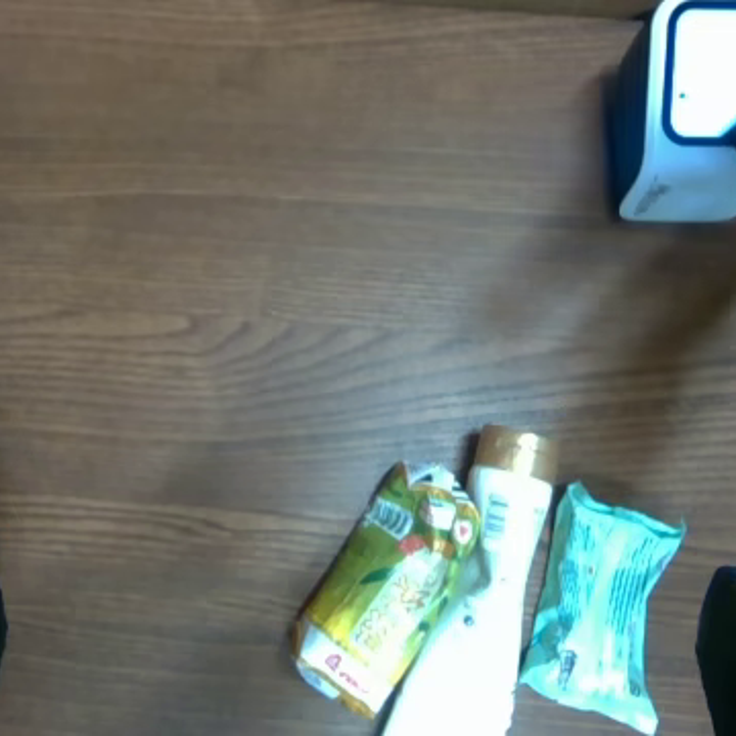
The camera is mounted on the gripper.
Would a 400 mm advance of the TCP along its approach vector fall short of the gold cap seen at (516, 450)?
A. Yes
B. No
B.
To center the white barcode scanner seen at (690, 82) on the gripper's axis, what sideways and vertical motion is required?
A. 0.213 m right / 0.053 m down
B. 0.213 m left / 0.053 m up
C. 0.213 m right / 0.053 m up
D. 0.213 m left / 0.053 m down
C.
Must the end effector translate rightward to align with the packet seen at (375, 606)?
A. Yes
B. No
A.
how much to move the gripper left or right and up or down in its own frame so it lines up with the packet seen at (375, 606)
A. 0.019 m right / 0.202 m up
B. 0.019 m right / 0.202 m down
B.
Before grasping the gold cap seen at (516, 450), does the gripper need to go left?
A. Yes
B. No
B.
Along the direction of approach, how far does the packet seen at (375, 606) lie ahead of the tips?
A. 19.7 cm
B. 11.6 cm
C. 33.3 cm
A.
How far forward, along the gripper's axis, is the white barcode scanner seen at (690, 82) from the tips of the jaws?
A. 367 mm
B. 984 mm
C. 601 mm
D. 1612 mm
A.
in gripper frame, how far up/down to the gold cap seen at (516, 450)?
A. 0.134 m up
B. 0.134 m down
B.
